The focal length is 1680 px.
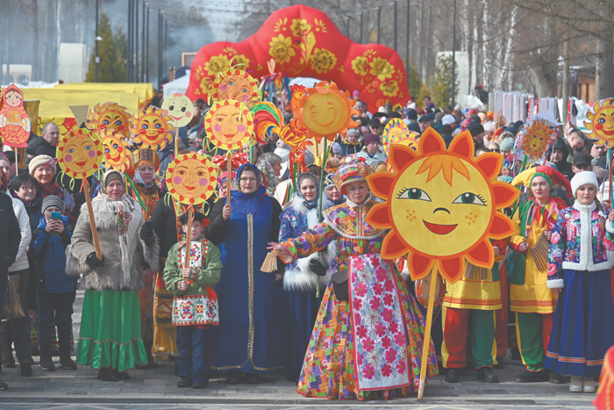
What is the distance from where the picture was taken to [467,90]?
78250 mm

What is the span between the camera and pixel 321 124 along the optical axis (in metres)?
12.9

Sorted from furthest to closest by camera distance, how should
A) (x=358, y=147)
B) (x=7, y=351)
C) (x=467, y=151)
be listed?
(x=358, y=147) > (x=7, y=351) > (x=467, y=151)

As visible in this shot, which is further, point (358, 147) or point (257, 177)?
point (358, 147)

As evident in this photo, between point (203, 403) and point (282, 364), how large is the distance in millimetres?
1624

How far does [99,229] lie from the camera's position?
12891 millimetres

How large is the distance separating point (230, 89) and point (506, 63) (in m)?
47.2

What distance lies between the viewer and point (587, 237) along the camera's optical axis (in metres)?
12.5

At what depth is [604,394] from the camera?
5.41 metres

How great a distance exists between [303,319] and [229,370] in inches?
28.1

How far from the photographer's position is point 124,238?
1302 cm

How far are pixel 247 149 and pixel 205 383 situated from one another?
493cm

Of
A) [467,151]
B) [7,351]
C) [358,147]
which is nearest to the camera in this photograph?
[467,151]

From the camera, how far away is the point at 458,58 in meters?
73.1

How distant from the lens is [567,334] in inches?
500

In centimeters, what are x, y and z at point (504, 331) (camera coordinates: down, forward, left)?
(109, 1444, -170)

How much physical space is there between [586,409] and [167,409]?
293cm

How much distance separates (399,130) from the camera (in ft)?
57.9

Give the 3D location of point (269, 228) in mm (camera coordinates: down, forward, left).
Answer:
(188, 13336, 296)

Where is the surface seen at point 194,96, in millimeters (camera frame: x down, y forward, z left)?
(-2305, 35594, 2389)

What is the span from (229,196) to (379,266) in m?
1.45

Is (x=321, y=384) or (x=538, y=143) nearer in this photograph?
(x=321, y=384)

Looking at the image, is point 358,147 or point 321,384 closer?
point 321,384
